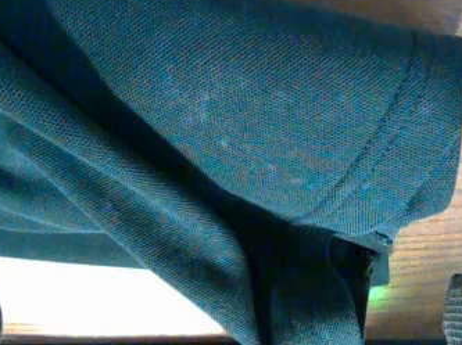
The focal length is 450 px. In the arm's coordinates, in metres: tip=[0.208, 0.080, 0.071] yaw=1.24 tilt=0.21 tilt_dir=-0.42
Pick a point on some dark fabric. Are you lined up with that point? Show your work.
Dark fabric: pixel (53, 100)
Where the gripper would land: (221, 160)
Gap right in the picture: about -0.046 m
Gap up in the picture: about 0.021 m
Picture right, in the arm's axes = (cos(yaw), sin(yaw)) = (cos(1.24), sin(1.24)) = (0.325, 0.946)
Picture up, in the arm's axes = (-sin(yaw), cos(yaw)) = (-0.946, 0.325)
Move = gap right * picture right + gap up * picture up = -0.046 * (0.325, 0.946) + 0.021 * (-0.946, 0.325) = (-0.035, -0.037) m
Target = tip + move = (0.208, 0.080) + (-0.035, -0.037) = (0.173, 0.043) m
Distance to move = sqrt((-0.035)^2 + (-0.037)^2) = 0.051 m
Lined up (within 0.02 m)? 0.051 >= 0.02, so no
